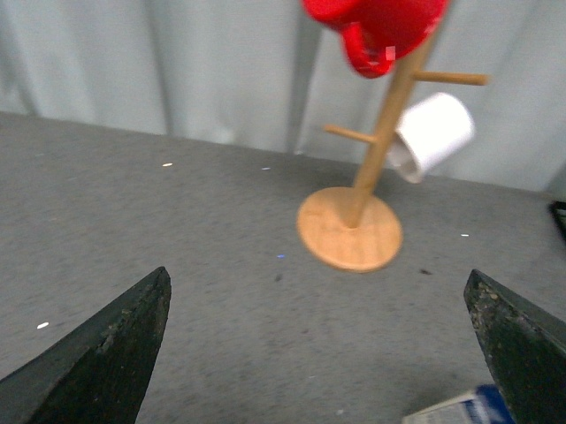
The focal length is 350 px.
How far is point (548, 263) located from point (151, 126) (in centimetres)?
58.0

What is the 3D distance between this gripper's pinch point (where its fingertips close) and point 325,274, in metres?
0.301

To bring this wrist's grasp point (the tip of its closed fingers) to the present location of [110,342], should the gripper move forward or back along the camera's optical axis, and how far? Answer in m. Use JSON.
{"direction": "back", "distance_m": 0.031}

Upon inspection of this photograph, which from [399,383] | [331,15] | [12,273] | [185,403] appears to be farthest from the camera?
[12,273]

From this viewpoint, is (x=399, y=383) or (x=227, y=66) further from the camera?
(x=227, y=66)

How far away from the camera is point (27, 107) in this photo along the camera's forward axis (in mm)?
540

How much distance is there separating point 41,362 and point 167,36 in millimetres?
474

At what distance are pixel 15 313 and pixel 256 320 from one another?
229 millimetres

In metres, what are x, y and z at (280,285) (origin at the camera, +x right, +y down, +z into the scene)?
(-0.002, 0.074, 0.382)

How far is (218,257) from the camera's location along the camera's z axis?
0.398 meters

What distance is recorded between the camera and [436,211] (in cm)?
48.9

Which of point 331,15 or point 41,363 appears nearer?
point 41,363

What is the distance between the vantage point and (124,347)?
7.6 cm

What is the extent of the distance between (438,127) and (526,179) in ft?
1.006

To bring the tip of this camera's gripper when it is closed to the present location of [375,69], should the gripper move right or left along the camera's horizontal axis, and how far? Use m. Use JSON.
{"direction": "right", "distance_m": 0.049}

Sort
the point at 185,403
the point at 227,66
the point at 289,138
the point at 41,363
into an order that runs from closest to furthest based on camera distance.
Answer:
the point at 41,363
the point at 185,403
the point at 227,66
the point at 289,138

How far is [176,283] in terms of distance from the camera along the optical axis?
37.0 centimetres

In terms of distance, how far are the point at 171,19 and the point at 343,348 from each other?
429mm

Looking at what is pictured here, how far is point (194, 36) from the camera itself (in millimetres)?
438

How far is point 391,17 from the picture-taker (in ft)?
0.692

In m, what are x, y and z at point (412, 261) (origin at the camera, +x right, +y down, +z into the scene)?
(0.156, 0.053, 0.423)

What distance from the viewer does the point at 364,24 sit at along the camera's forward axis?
21.2cm

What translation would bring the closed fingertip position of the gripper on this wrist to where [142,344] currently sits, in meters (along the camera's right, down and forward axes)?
(-0.044, 0.012, -0.018)

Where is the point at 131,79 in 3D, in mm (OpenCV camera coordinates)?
(-207, -190, 481)

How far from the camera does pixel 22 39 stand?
462 millimetres

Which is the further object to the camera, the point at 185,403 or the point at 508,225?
the point at 508,225

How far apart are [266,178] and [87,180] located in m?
0.237
